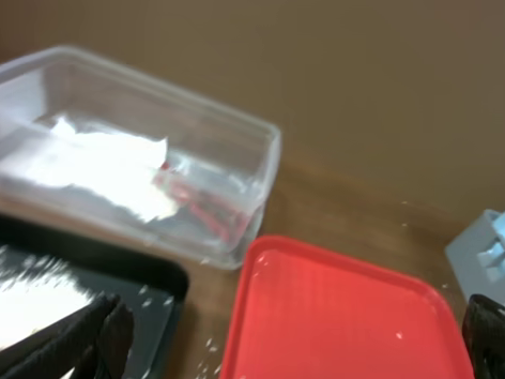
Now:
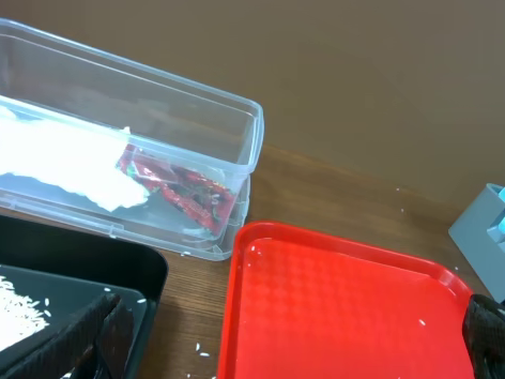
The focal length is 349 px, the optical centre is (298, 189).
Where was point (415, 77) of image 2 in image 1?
[428, 103]
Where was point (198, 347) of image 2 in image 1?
[208, 344]
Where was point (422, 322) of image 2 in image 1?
[399, 335]
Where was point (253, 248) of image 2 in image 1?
[261, 260]
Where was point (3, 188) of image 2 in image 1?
[64, 199]
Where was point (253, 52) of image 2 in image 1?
[277, 73]
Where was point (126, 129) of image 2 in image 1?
[163, 142]
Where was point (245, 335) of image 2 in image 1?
[247, 336]
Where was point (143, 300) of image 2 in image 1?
[170, 301]
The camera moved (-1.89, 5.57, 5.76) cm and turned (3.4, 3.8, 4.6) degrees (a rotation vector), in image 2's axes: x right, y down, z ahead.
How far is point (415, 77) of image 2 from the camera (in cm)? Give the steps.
Same point in image 1: (428, 103)
Lens distortion: small
With the camera's turn undone = (428, 103) rotated by (-3.4, -3.8, -4.6) degrees = (395, 117)
Disparity in y = 117 − 77 = 40 px
Pixels from centre = 117 − 189 = -72 px
Depth = (focal length × move down − pixels from centre × move ahead) ÷ disparity = (349 × 5.57 − (-72) × 5.76) ÷ 40 = (1943.93 − (-414.72)) ÷ 40 = 2358.65 ÷ 40 = 59.0 cm
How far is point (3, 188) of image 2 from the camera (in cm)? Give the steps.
Same point in image 1: (64, 199)
Lens distortion: small
With the camera's turn undone = (64, 199) rotated by (-3.4, -3.8, -4.6) degrees = (30, 242)
Disparity in y = 242 − 188 = 54 px
Pixels from centre = 242 − 189 = 53 px
Depth = (focal length × move down − pixels from centre × move ahead) ÷ disparity = (349 × 5.57 − 53 × 5.76) ÷ 54 = (1943.93 − 305.28) ÷ 54 = 1638.65 ÷ 54 = 30.3 cm
